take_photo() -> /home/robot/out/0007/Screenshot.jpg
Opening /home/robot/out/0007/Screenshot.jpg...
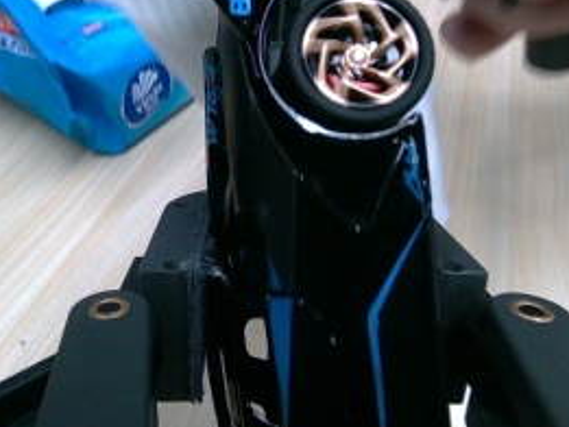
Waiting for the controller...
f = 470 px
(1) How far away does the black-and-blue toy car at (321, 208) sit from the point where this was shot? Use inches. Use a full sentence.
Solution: From the viewpoint of this photo, the black-and-blue toy car at (321, 208) is 2.8in away.
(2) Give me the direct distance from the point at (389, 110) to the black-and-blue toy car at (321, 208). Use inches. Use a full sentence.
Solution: The distance from the point at (389, 110) to the black-and-blue toy car at (321, 208) is 0.7in.
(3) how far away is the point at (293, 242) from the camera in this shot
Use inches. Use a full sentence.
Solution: The z-distance from the camera to the point at (293, 242) is 2.9in.
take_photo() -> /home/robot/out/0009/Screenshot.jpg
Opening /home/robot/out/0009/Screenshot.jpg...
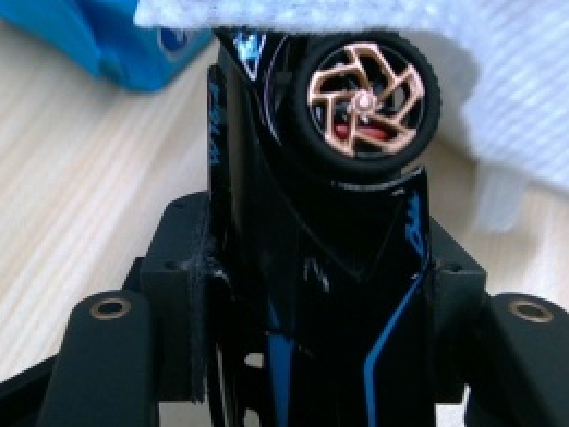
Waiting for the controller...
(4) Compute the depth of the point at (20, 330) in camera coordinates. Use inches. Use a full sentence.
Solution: The range from the camera to the point at (20, 330) is 6.3in.
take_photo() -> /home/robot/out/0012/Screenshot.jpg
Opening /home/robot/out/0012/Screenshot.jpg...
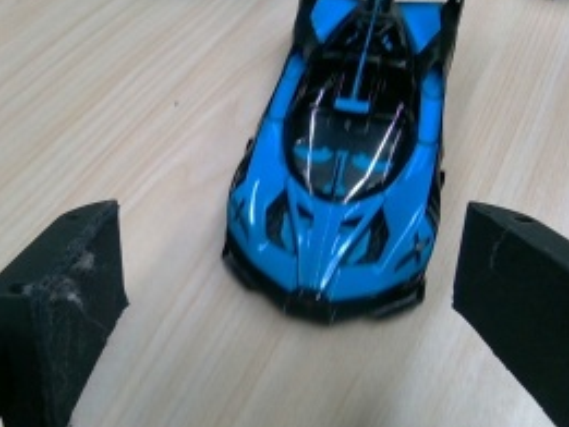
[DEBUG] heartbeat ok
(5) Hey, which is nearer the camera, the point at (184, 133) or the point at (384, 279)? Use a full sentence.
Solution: Of the point at (184, 133) and the point at (384, 279), the one in front from the camera's view is the point at (384, 279).
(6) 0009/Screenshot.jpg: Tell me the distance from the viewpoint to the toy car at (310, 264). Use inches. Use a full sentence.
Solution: The toy car at (310, 264) appears at a camera distance of 2.8in.
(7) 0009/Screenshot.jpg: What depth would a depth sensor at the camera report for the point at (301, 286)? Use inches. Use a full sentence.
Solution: The range from the camera to the point at (301, 286) is 2.8in.
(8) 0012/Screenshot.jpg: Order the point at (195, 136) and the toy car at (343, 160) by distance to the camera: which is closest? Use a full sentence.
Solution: For the point at (195, 136) versus the toy car at (343, 160), closer to the camera is the toy car at (343, 160).
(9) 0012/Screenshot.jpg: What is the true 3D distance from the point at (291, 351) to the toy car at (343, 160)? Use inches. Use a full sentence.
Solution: The point at (291, 351) and the toy car at (343, 160) sit about 2.5in from each other.
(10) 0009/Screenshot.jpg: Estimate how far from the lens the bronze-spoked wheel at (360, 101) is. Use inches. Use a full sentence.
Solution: The camera is separated from the bronze-spoked wheel at (360, 101) by 2.8in.
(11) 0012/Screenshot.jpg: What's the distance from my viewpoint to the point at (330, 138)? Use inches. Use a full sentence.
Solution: In camera coordinates, the point at (330, 138) has a depth of 6.4in.
